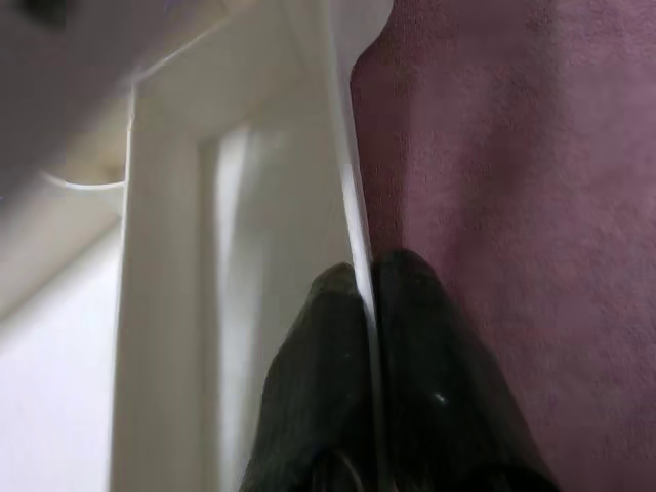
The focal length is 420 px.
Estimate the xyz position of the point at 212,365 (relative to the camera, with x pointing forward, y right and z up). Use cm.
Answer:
(13.8, -4.0, -4.1)

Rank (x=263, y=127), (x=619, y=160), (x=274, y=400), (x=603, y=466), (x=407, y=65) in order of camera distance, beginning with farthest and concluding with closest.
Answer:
1. (x=263, y=127)
2. (x=407, y=65)
3. (x=619, y=160)
4. (x=603, y=466)
5. (x=274, y=400)

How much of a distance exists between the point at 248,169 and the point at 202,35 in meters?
0.05

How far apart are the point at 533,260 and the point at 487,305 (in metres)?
0.02

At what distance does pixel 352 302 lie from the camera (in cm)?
7.4

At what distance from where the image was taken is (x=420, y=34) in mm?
146

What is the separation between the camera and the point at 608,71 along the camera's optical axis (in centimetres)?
12.4

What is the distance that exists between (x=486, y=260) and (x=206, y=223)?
0.351 ft

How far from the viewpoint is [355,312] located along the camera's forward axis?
7.2cm

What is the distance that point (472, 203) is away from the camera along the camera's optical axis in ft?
0.40

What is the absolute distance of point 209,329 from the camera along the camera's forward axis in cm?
14.4

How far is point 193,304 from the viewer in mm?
146

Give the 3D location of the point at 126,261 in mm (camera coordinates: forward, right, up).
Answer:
(125, -63, -5)

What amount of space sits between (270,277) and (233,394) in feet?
0.13

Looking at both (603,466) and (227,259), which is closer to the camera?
(603,466)

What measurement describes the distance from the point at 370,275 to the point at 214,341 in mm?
80

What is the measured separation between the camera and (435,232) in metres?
0.12

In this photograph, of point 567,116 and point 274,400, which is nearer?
point 274,400

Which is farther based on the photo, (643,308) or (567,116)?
(567,116)

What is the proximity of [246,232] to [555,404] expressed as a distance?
113 mm

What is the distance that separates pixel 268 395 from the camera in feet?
0.20

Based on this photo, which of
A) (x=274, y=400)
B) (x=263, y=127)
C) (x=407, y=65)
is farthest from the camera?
(x=263, y=127)

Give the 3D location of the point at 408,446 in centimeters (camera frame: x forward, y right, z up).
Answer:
(6.0, 1.2, -3.0)
